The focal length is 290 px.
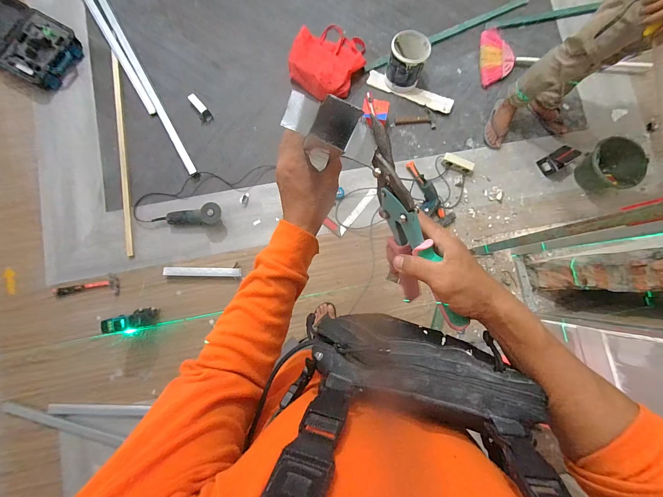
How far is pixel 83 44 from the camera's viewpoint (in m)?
1.533

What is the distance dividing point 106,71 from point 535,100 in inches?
86.97

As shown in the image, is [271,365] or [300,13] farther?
[300,13]

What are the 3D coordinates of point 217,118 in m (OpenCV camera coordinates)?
(-0.589, -0.670, 1.488)

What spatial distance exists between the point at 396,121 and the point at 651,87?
1487 mm

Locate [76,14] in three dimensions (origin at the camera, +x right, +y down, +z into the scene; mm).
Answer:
(-1362, -1253, 1545)

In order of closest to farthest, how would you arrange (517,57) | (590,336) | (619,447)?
1. (619,447)
2. (590,336)
3. (517,57)

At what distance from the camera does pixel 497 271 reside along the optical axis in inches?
56.52

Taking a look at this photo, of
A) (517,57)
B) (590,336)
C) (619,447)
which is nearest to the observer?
(619,447)

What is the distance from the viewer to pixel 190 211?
56.06 inches

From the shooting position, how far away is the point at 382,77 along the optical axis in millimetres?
1506

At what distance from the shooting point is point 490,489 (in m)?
0.231

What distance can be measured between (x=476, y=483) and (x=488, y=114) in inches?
67.37

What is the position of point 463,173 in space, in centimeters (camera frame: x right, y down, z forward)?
(66.7, -38.1, 145.6)

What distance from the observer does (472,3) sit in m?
1.619

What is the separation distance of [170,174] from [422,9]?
64.21 inches

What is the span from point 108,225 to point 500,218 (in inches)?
78.34

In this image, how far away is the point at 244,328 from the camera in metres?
0.351

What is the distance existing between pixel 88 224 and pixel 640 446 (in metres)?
1.955

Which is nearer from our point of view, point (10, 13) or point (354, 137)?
point (354, 137)

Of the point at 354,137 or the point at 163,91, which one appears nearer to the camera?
the point at 354,137

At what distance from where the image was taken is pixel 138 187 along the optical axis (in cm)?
146.6

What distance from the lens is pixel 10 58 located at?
146.6 centimetres
